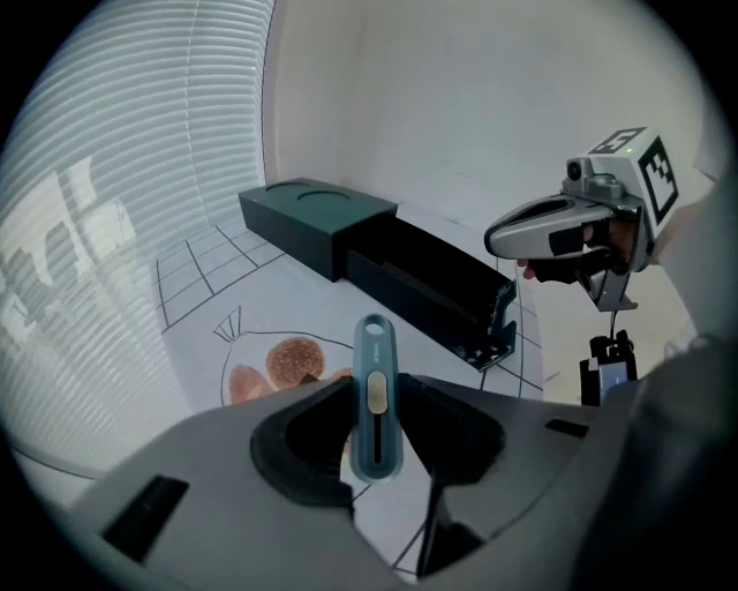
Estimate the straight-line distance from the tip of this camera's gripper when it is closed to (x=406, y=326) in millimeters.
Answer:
82

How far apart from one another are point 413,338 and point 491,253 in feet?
0.361

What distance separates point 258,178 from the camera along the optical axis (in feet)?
1.077

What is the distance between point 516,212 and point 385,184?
459 mm

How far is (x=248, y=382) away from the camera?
4.71 inches

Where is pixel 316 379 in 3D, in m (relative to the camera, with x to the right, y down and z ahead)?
(-0.045, 0.071, 0.133)

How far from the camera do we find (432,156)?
1.224 feet

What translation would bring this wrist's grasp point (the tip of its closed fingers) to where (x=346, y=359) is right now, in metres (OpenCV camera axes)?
(-0.030, 0.006, 0.040)

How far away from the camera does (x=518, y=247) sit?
107 millimetres

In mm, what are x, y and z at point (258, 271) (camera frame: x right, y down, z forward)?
(-148, -29, 207)

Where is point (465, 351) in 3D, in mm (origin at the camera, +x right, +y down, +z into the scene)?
(94, 57, 155)

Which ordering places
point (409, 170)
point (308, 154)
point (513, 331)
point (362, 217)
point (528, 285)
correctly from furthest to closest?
1. point (409, 170)
2. point (308, 154)
3. point (528, 285)
4. point (362, 217)
5. point (513, 331)

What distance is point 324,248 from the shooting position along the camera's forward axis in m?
0.183

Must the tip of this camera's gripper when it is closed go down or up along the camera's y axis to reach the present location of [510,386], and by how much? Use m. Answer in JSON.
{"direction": "down", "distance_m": 0.046}

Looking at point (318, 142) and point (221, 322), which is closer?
point (221, 322)

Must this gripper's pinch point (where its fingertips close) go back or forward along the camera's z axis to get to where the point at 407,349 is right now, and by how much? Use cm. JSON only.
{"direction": "forward", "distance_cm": 5.6}

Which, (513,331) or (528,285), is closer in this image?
(513,331)

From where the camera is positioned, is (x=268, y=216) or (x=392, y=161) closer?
(x=268, y=216)

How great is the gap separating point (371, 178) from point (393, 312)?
0.497 m

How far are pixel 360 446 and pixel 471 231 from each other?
498 millimetres

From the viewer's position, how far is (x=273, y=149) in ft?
0.976

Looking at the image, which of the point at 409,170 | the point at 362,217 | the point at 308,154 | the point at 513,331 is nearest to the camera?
the point at 513,331

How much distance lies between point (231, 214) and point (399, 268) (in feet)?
1.309

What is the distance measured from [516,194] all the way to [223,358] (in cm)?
60.5

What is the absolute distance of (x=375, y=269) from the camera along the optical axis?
0.564ft

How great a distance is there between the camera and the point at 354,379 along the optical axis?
101 millimetres

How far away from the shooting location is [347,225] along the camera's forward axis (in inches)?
7.08
